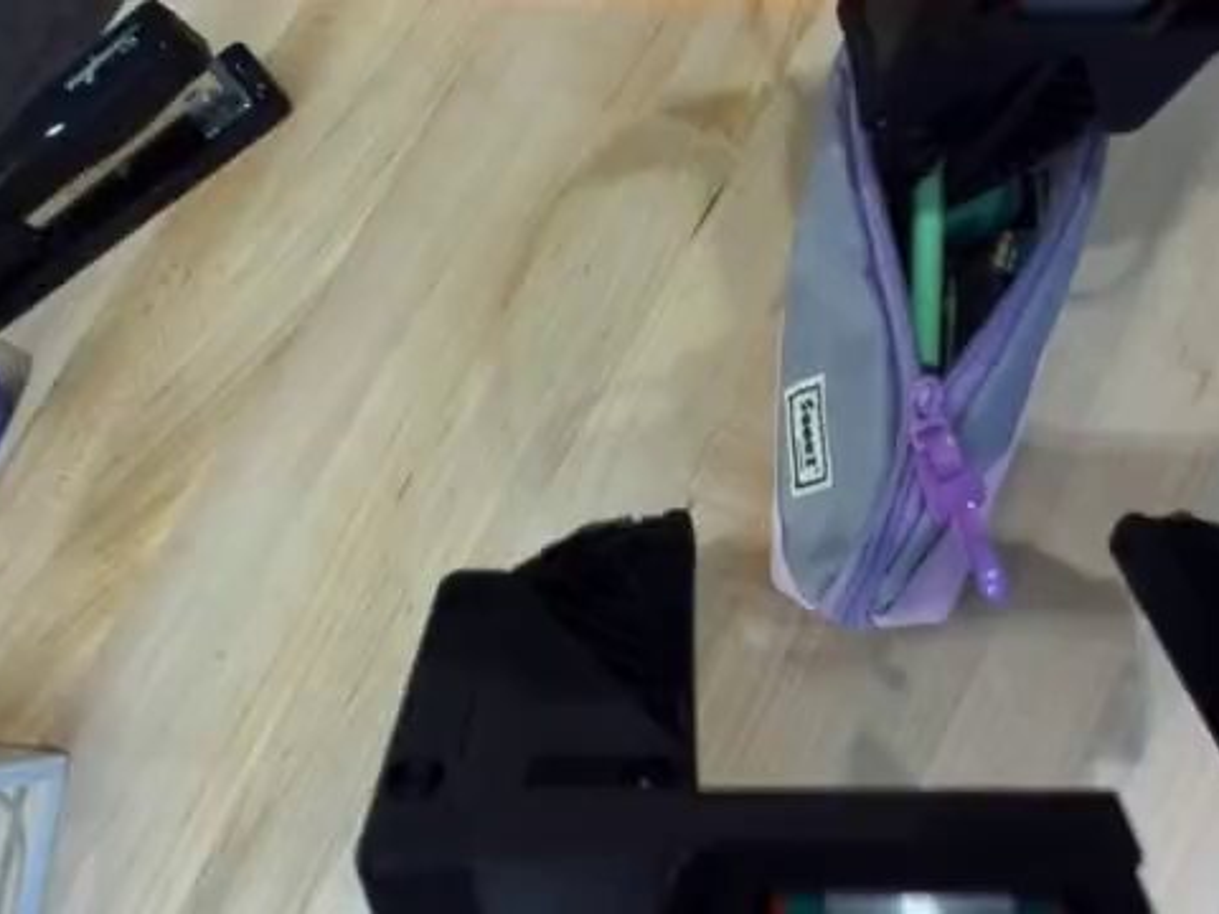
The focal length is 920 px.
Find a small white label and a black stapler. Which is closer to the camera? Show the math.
Small white label: at (808, 435), depth: about 32.0 cm
Black stapler: at (97, 153), depth: about 39.8 cm
Compare the depths: 32.0 < 39.8
Closer: small white label
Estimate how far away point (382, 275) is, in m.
0.412
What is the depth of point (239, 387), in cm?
40.9
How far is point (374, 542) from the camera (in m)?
0.387
